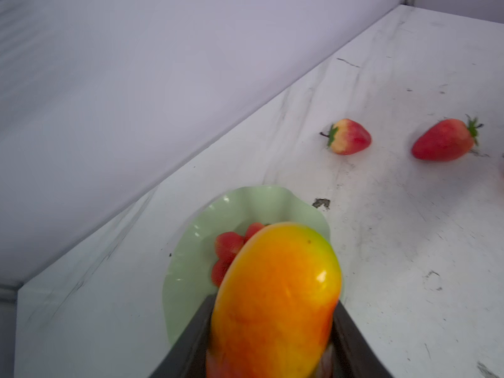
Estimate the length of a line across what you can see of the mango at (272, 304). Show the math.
Physical span ≈ 4.0 cm
Opposite edges: (218, 292), (332, 319)
Apparent span = √((332 − 218)² + (319 − 292)²) = 117 px
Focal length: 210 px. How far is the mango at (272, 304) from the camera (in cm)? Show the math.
Depth = focal length × physical span ÷ apparent span = 210 × 4.0 ÷ 117 = 7.2 cm
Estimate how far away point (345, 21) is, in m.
0.56
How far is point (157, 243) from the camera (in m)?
0.39
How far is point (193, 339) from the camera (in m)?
0.06
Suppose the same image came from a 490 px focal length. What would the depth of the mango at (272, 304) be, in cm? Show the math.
Depth = focal length × physical span ÷ apparent span = 490 × 4.0 ÷ 117 = 16.8 cm
